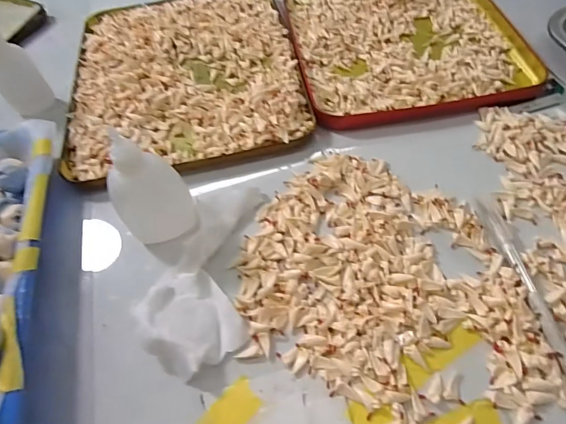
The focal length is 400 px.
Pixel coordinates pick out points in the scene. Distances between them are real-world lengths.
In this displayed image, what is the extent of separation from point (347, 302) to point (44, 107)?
0.318 m

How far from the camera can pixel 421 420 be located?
8.10 inches

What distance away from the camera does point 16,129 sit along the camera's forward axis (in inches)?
12.18

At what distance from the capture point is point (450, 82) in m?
0.326

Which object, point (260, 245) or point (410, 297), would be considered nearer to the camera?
point (410, 297)

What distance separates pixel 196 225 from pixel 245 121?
0.327 feet

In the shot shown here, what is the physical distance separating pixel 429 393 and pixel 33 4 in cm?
54.0

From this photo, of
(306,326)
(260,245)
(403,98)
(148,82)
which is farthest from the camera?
(148,82)

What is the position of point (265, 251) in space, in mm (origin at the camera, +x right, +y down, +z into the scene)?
(-11, 26, 268)

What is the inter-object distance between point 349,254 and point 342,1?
294mm

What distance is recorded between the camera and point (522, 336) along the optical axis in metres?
0.217

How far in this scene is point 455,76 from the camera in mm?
329

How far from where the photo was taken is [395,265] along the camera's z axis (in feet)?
0.831

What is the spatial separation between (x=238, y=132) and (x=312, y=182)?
82mm

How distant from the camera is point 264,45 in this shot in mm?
381

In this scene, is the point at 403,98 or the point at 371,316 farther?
the point at 403,98

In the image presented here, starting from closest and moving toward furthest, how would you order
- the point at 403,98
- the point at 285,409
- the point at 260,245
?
1. the point at 285,409
2. the point at 260,245
3. the point at 403,98

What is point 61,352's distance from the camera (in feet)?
0.780

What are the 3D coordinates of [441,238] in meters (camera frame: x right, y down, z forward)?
(0.106, 0.017, 0.264)

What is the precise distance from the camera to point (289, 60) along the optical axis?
36.8cm

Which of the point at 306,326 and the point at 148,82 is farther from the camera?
the point at 148,82

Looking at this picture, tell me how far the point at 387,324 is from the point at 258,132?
16.9cm

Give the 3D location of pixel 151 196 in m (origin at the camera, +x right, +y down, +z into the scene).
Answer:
(-0.078, -0.010, 0.243)
